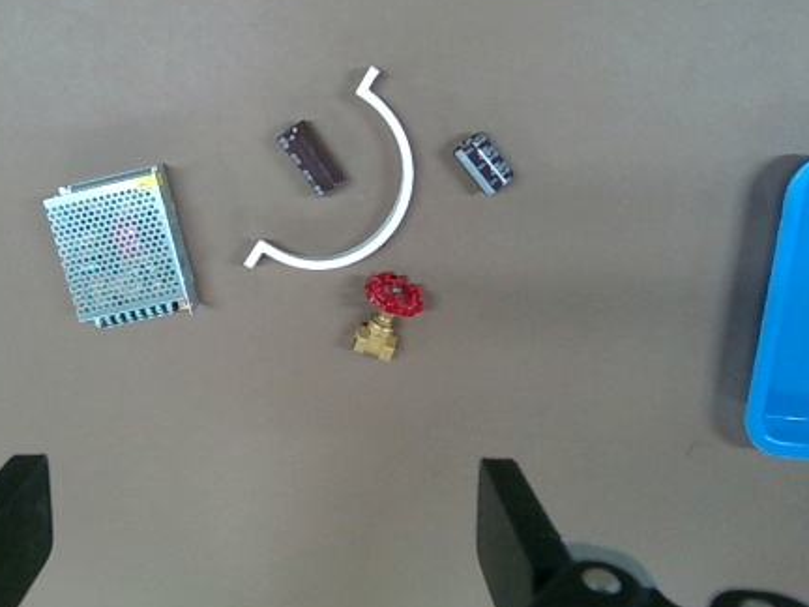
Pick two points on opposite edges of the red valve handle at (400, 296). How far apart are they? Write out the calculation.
Physical span ~ 5.2 cm
Edges: (365, 284), (424, 304)
Span in the image = sqrt((424 - 365)**2 + (304 - 284)**2) = 62 px
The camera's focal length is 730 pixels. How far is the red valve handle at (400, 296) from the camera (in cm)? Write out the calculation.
Distance = focal length * physical span / span in the image = 730 * 5.2 / 62 = 61.2 cm
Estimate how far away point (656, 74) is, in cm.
60.2
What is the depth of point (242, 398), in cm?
66.5
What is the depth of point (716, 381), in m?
0.64
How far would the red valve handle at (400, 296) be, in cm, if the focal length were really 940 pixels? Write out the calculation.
Distance = focal length * physical span / span in the image = 940 * 5.2 / 62 = 78.8 cm
